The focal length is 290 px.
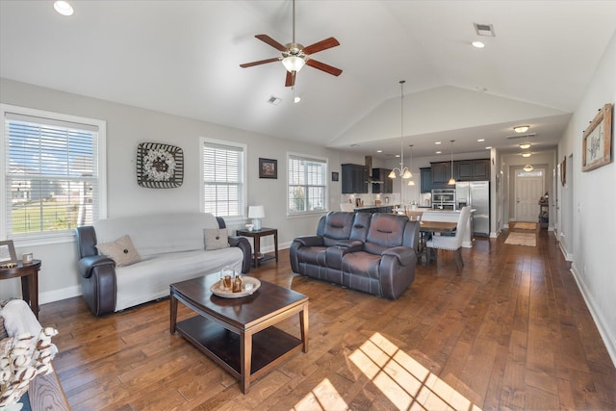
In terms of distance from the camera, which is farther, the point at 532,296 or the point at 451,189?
the point at 451,189

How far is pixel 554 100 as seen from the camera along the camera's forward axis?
14.4ft

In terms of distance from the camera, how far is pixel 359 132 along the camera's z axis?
729cm

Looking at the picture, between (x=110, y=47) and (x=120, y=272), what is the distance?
103 inches

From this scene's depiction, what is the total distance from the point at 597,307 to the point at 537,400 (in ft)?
5.99

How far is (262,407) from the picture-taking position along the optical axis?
1804mm

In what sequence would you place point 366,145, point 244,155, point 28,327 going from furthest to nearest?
point 366,145
point 244,155
point 28,327

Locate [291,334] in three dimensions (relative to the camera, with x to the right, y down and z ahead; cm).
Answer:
(-16, 121, 270)

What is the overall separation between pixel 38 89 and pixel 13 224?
5.42 feet

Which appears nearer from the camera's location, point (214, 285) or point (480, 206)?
point (214, 285)

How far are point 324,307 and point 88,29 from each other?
400 centimetres

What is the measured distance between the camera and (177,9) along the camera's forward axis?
125 inches

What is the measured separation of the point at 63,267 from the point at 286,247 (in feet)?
13.4

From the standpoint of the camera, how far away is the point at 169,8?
10.3 ft

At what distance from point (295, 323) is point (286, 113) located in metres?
4.26

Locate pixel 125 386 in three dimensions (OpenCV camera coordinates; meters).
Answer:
(-1.27, 1.26, 2.01)

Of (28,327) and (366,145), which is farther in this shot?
(366,145)

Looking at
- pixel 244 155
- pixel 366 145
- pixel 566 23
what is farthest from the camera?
pixel 366 145

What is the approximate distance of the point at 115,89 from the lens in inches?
155

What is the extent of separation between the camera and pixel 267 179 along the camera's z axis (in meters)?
6.44

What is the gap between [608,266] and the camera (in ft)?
8.45

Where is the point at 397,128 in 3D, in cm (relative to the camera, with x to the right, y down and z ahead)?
(206, -178, 666)

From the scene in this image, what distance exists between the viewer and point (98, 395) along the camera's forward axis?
1.93 m
